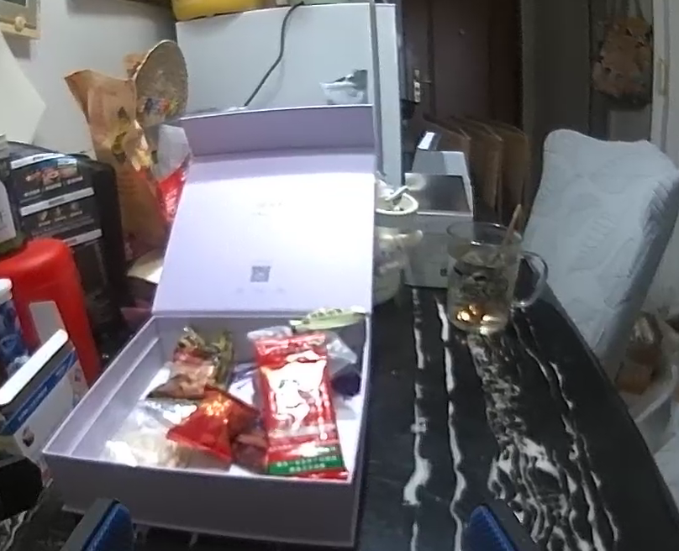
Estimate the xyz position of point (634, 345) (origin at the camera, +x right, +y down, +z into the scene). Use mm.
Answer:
(1029, 203, 1586)

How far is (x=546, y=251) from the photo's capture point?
92.7cm

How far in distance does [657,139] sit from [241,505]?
6.675ft

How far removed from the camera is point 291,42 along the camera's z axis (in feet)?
3.601

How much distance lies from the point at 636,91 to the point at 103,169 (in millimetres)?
2147

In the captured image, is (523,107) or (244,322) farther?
(523,107)

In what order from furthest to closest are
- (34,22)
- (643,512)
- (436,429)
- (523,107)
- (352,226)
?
(523,107), (34,22), (352,226), (436,429), (643,512)

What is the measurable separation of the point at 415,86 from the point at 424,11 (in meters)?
0.626

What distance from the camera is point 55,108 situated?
76.9 cm

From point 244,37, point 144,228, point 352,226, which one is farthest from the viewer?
point 244,37

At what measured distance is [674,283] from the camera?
188.7 centimetres

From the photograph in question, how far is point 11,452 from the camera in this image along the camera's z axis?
323 mm

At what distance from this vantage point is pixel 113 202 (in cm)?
54.3

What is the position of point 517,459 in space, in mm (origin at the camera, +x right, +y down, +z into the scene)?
(143, 140, 373)

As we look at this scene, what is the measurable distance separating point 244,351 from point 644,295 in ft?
1.893

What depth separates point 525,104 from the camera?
367.7 cm

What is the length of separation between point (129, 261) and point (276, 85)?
661 mm

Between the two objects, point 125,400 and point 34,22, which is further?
point 34,22

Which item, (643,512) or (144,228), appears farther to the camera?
(144,228)

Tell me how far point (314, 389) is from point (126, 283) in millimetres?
304

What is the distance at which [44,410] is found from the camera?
0.362m

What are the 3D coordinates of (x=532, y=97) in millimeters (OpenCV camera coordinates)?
(1471, -1405, 3625)

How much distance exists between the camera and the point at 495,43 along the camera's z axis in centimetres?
359.5
